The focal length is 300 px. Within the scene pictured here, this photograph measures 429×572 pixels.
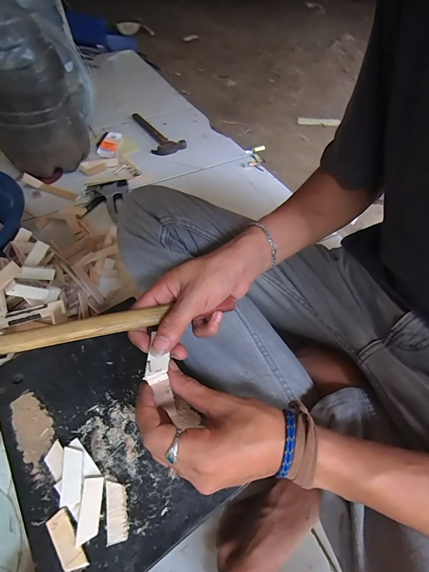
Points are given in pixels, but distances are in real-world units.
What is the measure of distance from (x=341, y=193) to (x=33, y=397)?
44.6 cm

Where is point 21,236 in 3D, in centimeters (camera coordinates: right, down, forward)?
(-32.9, -8.5, 51.3)

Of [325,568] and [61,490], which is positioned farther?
[325,568]

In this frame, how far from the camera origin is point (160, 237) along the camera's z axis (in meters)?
0.406

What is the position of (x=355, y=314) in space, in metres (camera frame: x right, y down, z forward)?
(0.181, 0.037, 0.386)

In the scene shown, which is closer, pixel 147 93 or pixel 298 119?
pixel 147 93

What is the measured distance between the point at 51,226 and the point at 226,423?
25.88 inches

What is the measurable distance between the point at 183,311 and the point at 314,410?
0.193m

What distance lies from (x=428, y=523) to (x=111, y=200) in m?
0.792

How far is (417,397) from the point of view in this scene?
1.025 ft

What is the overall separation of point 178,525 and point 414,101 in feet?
1.373

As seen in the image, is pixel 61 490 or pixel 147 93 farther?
pixel 147 93

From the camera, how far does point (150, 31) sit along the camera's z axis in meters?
2.244

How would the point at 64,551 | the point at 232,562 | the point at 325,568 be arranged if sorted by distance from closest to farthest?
1. the point at 64,551
2. the point at 232,562
3. the point at 325,568

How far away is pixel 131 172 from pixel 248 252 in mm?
674

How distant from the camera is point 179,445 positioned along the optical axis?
0.736 ft

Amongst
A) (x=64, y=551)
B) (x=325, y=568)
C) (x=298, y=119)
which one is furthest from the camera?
(x=298, y=119)

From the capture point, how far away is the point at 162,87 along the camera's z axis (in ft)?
4.071

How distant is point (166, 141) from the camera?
3.072 feet

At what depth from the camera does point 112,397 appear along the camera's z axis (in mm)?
355

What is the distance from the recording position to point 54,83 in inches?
27.51

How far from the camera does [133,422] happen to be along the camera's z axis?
34.0 cm

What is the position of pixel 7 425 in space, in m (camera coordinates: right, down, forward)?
(-0.233, 0.157, 0.338)
